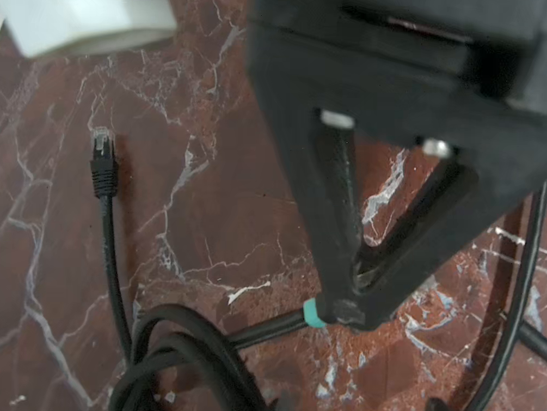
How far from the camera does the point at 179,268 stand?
0.234m

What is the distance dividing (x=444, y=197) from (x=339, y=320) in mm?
50

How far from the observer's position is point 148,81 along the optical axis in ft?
0.898

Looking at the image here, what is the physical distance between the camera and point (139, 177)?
262 mm

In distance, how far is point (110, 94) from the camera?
0.287 m

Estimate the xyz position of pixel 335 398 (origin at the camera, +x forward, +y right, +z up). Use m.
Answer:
(0.178, 0.031, -0.089)

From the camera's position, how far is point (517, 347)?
5.64 inches

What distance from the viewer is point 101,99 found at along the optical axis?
0.290m

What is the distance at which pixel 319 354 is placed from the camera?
0.608ft

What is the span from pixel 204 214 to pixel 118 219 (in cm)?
6.3

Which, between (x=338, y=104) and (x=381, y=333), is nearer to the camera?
(x=338, y=104)

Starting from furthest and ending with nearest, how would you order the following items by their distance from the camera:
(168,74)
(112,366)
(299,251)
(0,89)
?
(0,89) → (168,74) → (112,366) → (299,251)

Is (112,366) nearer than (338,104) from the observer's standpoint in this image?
No

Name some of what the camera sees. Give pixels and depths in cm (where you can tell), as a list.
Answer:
- thick black cable [268,331]
- marble table [6,280]: 29.7 cm

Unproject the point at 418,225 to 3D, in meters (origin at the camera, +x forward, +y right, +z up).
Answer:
(0.090, 0.038, -0.005)

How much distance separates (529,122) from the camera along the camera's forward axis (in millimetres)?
57

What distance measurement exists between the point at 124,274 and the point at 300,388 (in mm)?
130

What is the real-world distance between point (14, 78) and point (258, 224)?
0.243 meters
